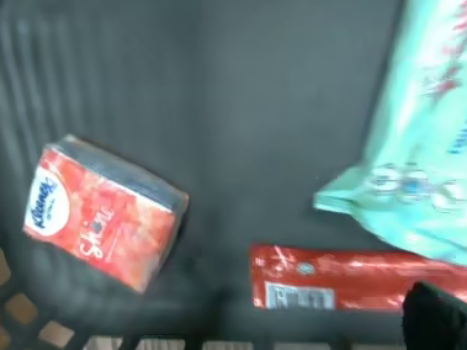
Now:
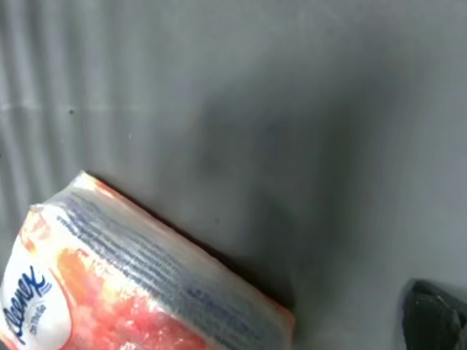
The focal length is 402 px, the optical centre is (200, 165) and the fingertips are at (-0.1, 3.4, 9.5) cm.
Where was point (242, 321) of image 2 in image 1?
[155, 189]
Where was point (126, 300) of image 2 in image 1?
[96, 183]
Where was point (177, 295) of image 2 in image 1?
[122, 178]
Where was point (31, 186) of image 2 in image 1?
[38, 152]
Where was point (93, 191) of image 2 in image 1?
[74, 142]
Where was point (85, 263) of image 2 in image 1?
[74, 168]
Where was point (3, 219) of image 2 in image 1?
[22, 176]
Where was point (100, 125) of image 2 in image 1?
[77, 114]
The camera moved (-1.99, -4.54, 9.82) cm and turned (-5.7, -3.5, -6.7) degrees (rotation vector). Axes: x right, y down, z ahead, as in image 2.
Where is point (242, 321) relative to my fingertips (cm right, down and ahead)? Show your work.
In image 1: (155, 189)
Lens distortion: small
With the camera's turn undone = (155, 189) rotated by (5.7, 3.5, 6.7) degrees = (180, 145)
Disparity in y = 145 − 321 = -176 px
Pixels from centre = 145 − 165 = -20 px
Depth = (focal length × move down − pixels from centre × move ahead) ÷ disparity = (402 × (-4.54) − (-20) × 9.82) ÷ (-176) = (-1825.08 − (-196.4)) ÷ (-176) = -1628.68 ÷ (-176) = 9.3 cm
Right of the camera = (x − centre x) × depth ÷ focal length = (242 − 200) × 9.3 ÷ 402 = 1.0 cm
Down from the camera = (y − centre y) × depth ÷ focal length = (321 − 165) × 9.3 ÷ 402 = 3.6 cm
Offset = (right, down, depth) − fingertips = (1.0, 3.6, 9.3) − (-0.1, 3.4, 9.5) = (1.1, 0.2, -0.2) cm
If I closed now, would that point be between the fingertips? yes
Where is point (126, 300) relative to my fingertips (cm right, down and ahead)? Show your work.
In image 1: (96, 183)
Lens distortion: small
With the camera's turn undone = (96, 183) rotated by (5.7, 3.5, 6.7) degrees = (123, 132)
Disparity in y = 132 − 300 = -168 px
Pixels from centre = 132 − 165 = -33 px
Depth = (focal length × move down − pixels from centre × move ahead) ÷ disparity = (402 × (-4.54) − (-33) × 9.82) ÷ (-168) = (-1825.08 − (-324.06)) ÷ (-168) = -1501.02 ÷ (-168) = 8.9 cm
Right of the camera = (x − centre x) × depth ÷ focal length = (126 − 200) × 8.9 ÷ 402 = -1.6 cm
Down from the camera = (y − centre y) × depth ÷ focal length = (300 − 165) × 8.9 ÷ 402 = 3.0 cm
Offset = (right, down, depth) − fingertips = (-1.6, 3.0, 8.9) − (-0.1, 3.4, 9.5) = (-1.5, -0.4, -0.6) cm
If I closed now, would that point be between the fingertips? yes
